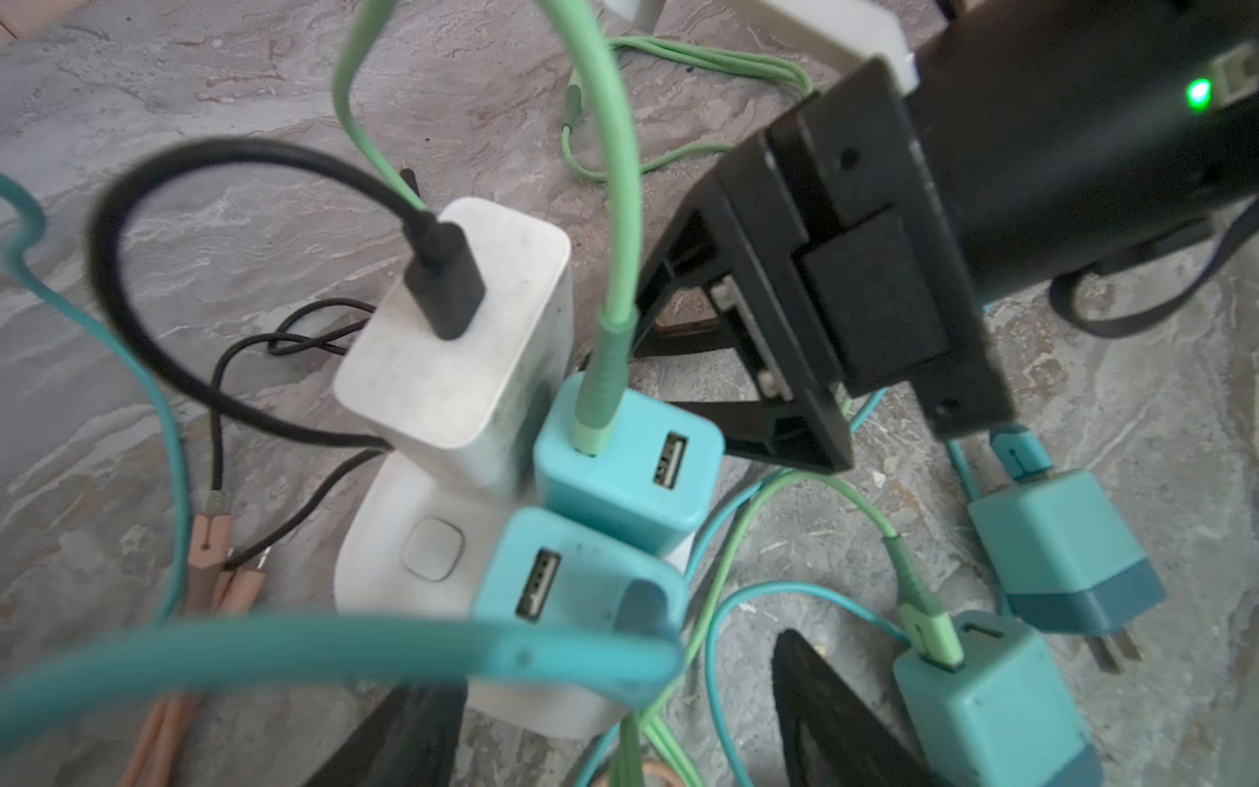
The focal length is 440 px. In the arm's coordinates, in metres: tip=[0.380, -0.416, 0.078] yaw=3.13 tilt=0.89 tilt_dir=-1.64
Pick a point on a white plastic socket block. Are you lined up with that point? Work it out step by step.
White plastic socket block: pixel (456, 400)
Spot straight below the gripper: (601, 640)
Gap right in the image ≈ -0.032 m
Gap up in the image ≈ 0.043 m
Image right, in the arm's axes = (cos(yaw), sin(yaw)) = (cos(3.13), sin(3.13)) = (-1.000, 0.012)
Image up, in the arm's axes = (-sin(yaw), cos(yaw)) = (-0.012, -1.000)
Move = gap right × image right + gap up × image up = -0.032 × (-1.000, 0.012) + 0.043 × (-0.012, -1.000) = (0.031, -0.043) m
Goal = tip + move = (0.380, -0.416) + (0.031, -0.043) = (0.411, -0.459) m
Length of the move = √(0.031² + (-0.043)²) = 0.053 m
Lined up (within 0.02 m)? 0.053 ≥ 0.02, so no
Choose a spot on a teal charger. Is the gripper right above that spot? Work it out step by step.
Teal charger: pixel (636, 493)
Spot straight below the gripper: (601, 640)
Gap right in the image ≈ 0.003 m
Gap up in the image ≈ 0.028 m
Image right, in the arm's axes = (cos(yaw), sin(yaw)) = (cos(3.13), sin(3.13)) = (-1.000, 0.012)
Image up, in the arm's axes = (-sin(yaw), cos(yaw)) = (-0.012, -1.000)
Move = gap right × image right + gap up × image up = 0.003 × (-1.000, 0.012) + 0.028 × (-0.012, -1.000) = (-0.003, -0.028) m
Goal = tip + move = (0.380, -0.416) + (-0.003, -0.028) = (0.377, -0.444) m
Length of the move = √((-0.003)² + (-0.028)²) = 0.028 m
Lined up (within 0.02 m)? 0.028 ≥ 0.02, so no
